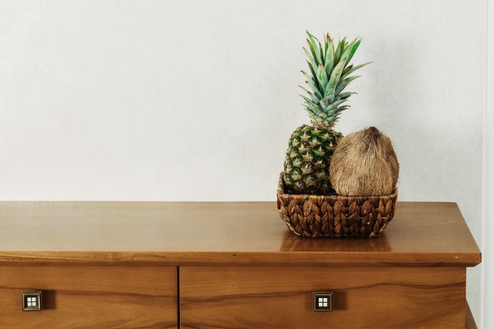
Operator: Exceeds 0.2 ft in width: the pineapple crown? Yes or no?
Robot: yes
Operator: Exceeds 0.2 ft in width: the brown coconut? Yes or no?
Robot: yes
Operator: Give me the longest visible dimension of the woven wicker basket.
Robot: The object referred to as the woven wicker basket is roughly 0.6 ft long.
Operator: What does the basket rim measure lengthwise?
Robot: The physical length of the basket rim comes to roughly 0.7 ft.
